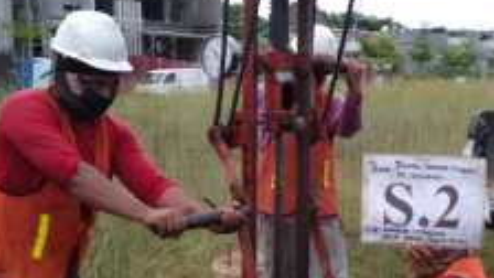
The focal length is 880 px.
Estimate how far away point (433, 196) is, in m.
2.568
